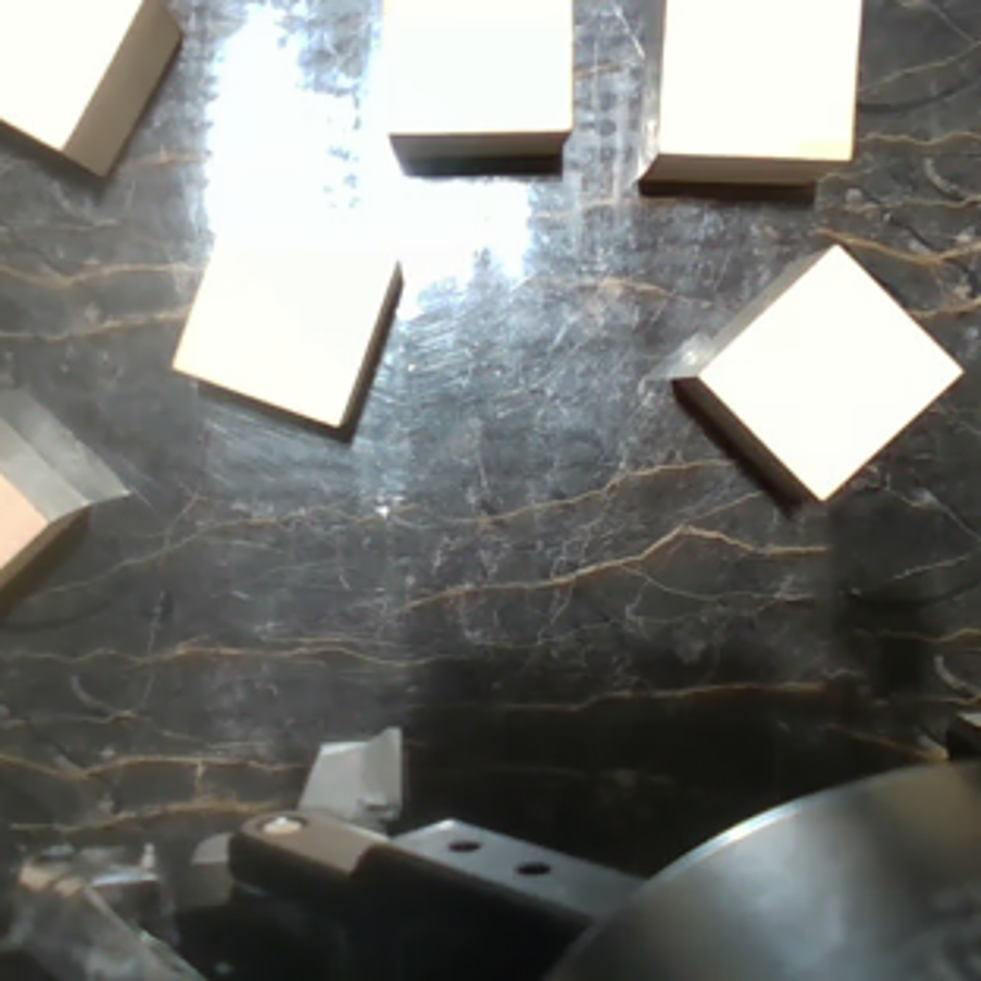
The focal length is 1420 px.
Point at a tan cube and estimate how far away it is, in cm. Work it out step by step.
Location: (759, 48)
Edge pixels: (657, 71), (855, 82)
Apparent size = sqrt((855 - 657)**2 + (82 - 71)**2) = 198 px
True size ~ 5.2 cm
Distance = focal length * true size / apparent size = 1420 * 5.2 / 198 = 37.3 cm
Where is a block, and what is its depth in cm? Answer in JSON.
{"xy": [45, 36], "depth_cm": 37.3}
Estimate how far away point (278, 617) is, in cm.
42.6
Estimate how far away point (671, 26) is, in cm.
37.3
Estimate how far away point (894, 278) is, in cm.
42.3
